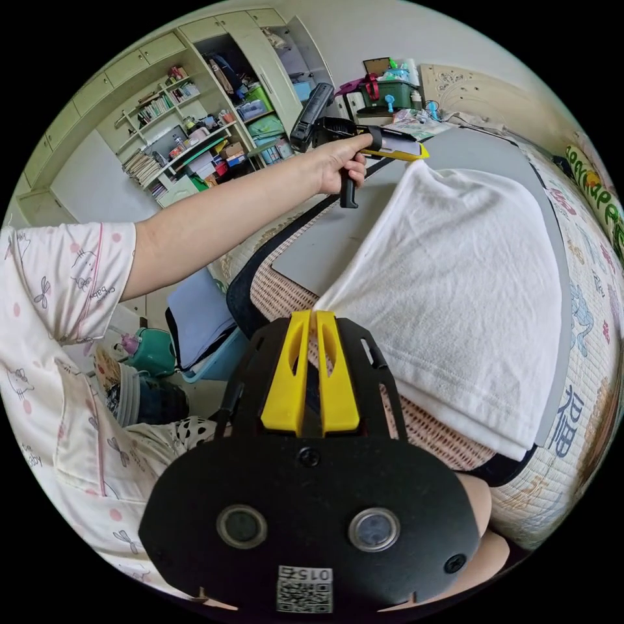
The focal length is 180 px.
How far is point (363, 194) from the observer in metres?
0.330

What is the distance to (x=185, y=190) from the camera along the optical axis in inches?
94.75
